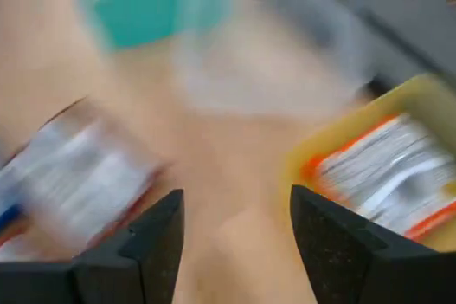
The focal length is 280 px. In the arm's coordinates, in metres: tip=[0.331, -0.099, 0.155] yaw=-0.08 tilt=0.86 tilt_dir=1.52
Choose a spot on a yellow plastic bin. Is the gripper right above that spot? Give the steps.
Yellow plastic bin: pixel (422, 98)
Spot straight below the gripper: (228, 264)
Error right in the picture: about 0.191 m
Error up in the picture: about 0.144 m
Picture right, in the arm's axes = (cos(yaw), sin(yaw)) = (cos(-0.08), sin(-0.08)) = (0.997, -0.080)
Picture up, in the arm's axes = (-sin(yaw), cos(yaw)) = (0.080, 0.997)
Move = error right * picture right + error up * picture up = 0.191 * (0.997, -0.080) + 0.144 * (0.080, 0.997) = (0.202, 0.128) m
Target = tip + move = (0.331, -0.099) + (0.202, 0.128) = (0.533, 0.029) m
Length of the move = sqrt(0.202^2 + 0.128^2) = 0.239 m
Lined up (within 0.02 m)? 0.239 >= 0.02, so no
